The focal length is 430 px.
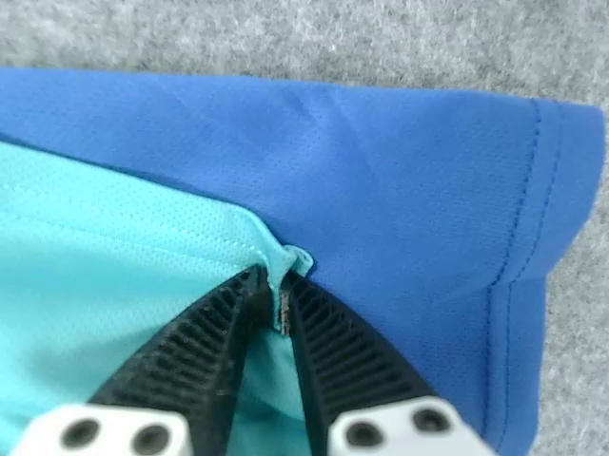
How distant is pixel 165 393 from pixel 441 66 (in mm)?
113

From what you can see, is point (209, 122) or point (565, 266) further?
point (565, 266)

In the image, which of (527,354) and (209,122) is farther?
(527,354)

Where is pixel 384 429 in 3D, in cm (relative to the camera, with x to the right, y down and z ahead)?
(1.5, 3.6, 7.4)

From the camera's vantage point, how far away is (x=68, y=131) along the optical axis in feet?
0.351

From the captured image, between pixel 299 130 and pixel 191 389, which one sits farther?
pixel 299 130

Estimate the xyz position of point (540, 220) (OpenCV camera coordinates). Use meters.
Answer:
(0.065, 0.000, 0.117)

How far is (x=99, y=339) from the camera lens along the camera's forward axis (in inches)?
4.55

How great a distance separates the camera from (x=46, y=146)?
0.108 meters

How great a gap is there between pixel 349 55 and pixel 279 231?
0.053 m

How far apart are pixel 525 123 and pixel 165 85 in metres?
0.092

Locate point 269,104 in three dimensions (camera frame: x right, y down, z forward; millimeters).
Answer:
(-8, -30, 111)

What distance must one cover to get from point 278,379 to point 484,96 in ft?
0.314

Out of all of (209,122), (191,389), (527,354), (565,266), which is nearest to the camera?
(191,389)

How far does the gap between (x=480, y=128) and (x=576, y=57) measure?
5.1 cm

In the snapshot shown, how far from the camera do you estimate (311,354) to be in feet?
0.315

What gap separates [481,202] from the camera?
0.118 meters

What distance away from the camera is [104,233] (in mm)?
114

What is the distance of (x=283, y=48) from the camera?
118 mm

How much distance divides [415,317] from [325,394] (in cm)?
5.5

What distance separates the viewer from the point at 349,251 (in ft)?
0.413

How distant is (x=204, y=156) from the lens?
0.113 meters

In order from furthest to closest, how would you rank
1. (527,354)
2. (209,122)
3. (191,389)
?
(527,354) → (209,122) → (191,389)
